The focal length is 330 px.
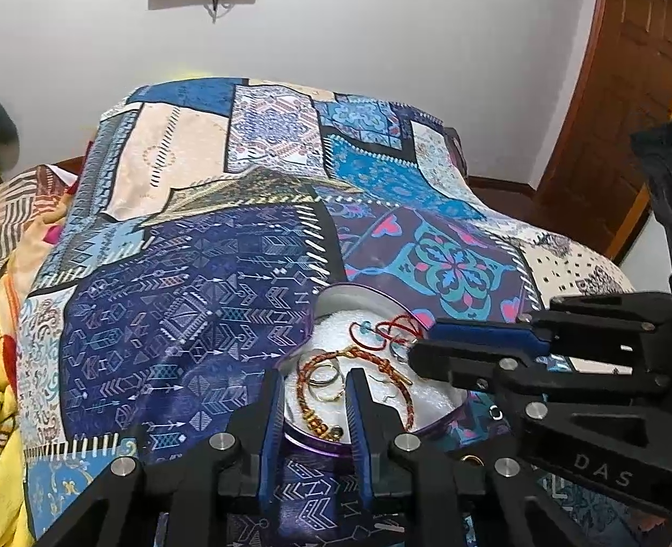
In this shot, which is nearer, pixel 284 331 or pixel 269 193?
pixel 284 331

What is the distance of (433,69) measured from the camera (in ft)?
4.286

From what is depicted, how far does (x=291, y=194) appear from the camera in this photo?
11.54 inches

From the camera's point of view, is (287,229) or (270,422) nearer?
(270,422)

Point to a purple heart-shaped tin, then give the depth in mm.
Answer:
(315,442), 124 mm

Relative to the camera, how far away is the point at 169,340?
0.164 meters

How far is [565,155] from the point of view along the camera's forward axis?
1.619 m

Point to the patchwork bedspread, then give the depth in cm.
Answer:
(219,283), 19.4 cm

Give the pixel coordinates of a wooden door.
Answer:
[637,85]

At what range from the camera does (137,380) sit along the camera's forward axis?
150mm

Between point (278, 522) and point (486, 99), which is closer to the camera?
point (278, 522)

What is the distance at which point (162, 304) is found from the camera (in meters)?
0.184

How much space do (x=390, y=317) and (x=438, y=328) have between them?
0.141ft

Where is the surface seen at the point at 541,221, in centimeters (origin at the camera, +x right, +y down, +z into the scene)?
(132.1, -35.1, 180.5)

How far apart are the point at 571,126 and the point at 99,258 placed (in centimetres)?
229.8

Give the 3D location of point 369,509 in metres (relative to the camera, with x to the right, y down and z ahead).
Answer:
(0.009, 0.056, 0.064)

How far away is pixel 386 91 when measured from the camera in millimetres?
1347

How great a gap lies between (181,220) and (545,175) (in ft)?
7.509

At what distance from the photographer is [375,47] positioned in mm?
1180

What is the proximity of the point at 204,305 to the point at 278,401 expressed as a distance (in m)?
0.103
